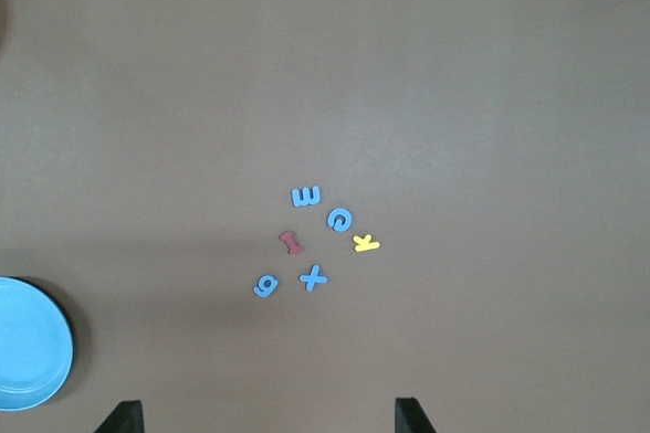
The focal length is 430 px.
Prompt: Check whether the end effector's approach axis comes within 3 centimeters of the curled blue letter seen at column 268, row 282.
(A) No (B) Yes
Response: A

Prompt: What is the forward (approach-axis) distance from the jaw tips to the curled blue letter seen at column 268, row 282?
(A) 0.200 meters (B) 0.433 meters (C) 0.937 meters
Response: B

